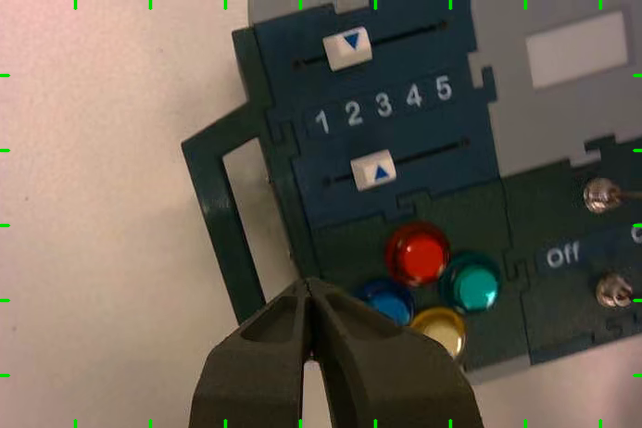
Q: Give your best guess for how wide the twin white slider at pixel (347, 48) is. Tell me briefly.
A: Close to 19 millimeters.
